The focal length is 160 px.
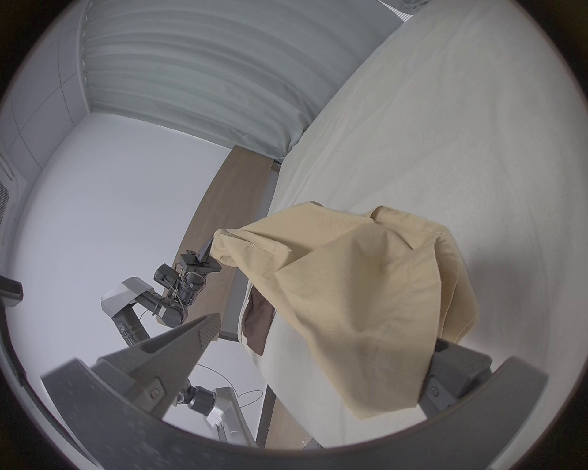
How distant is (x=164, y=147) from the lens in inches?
40.88

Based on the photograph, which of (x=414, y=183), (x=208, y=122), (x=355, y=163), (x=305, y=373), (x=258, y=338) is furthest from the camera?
(x=208, y=122)

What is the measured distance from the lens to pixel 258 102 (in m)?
0.928

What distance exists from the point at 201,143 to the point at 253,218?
0.923m

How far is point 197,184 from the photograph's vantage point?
1.102 meters

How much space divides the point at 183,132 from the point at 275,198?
114.2 centimetres

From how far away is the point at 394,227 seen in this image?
19.6cm

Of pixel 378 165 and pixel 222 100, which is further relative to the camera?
pixel 222 100

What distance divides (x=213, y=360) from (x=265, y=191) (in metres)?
1.260

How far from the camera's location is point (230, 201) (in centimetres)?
110.5

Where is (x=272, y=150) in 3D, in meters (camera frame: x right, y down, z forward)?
(-0.193, -0.764, 1.309)

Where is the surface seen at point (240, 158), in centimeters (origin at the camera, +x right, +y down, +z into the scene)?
(-45.8, -67.0, 125.7)

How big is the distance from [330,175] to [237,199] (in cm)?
85.7

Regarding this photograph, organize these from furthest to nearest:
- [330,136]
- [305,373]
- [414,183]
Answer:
[330,136] > [305,373] > [414,183]

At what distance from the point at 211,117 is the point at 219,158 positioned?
0.368 metres

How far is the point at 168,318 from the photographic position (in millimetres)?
320

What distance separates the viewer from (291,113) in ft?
3.173

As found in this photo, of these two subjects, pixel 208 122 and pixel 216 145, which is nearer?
pixel 208 122

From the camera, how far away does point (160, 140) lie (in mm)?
1032

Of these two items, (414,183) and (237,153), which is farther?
(237,153)

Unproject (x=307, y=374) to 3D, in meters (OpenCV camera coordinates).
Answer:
(0.028, 0.281, 0.256)

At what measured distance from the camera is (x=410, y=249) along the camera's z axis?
15.5 centimetres

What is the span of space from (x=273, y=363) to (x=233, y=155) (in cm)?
144.0
